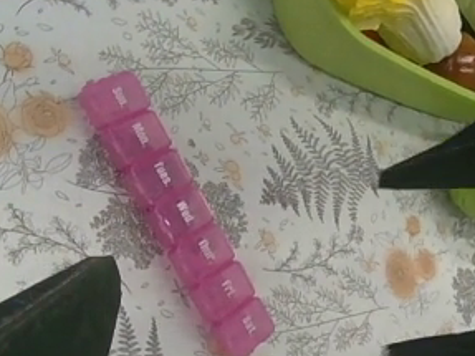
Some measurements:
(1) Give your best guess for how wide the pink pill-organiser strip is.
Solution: 41 millimetres.
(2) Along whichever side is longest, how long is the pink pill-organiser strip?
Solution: 196 millimetres.
